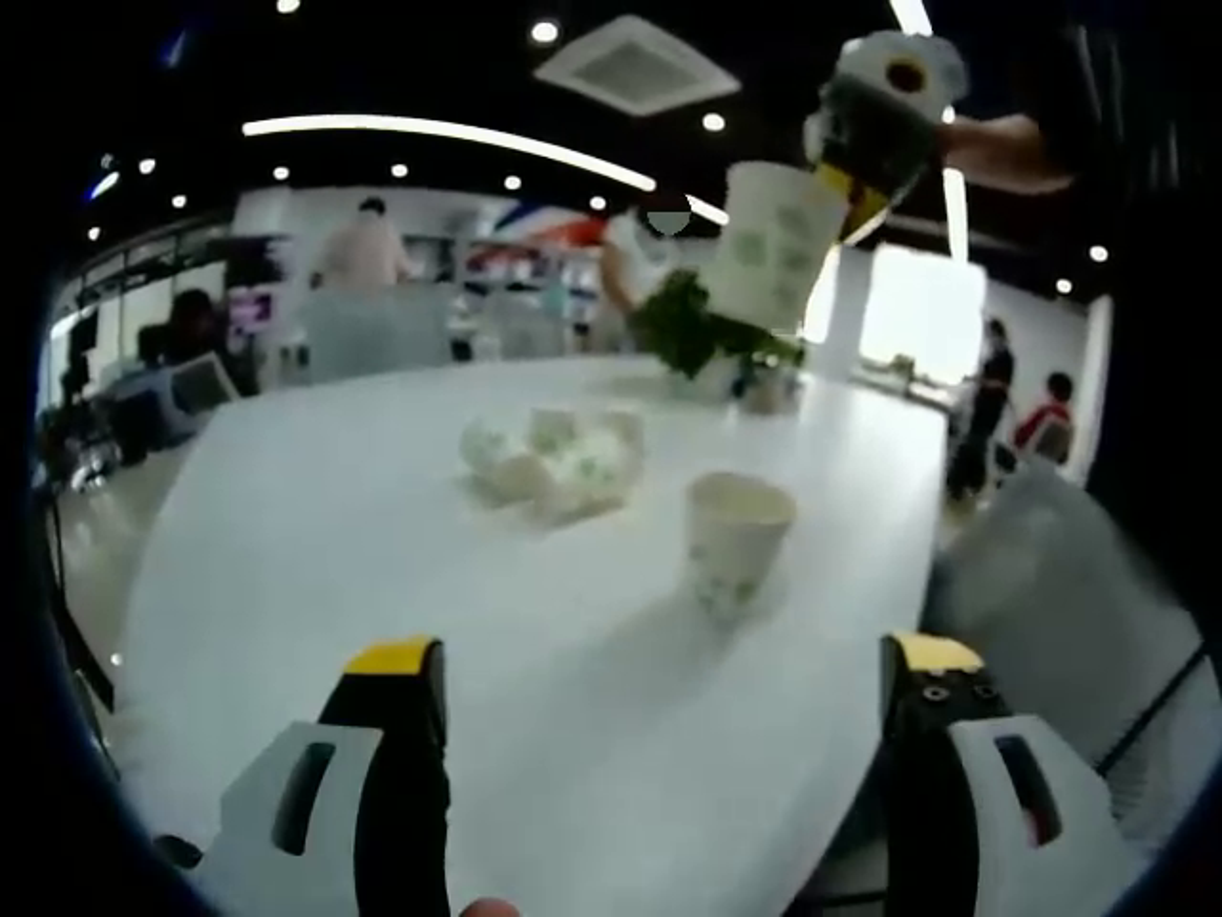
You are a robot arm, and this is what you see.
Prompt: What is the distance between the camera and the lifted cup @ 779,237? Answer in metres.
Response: 0.162 m

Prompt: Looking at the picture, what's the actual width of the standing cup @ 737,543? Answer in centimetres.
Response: 5.8 cm

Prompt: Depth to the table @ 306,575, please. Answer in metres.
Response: 0.225 m

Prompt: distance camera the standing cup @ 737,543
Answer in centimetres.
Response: 23.1 cm

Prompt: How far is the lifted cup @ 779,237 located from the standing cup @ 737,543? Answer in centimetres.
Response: 16.7 cm

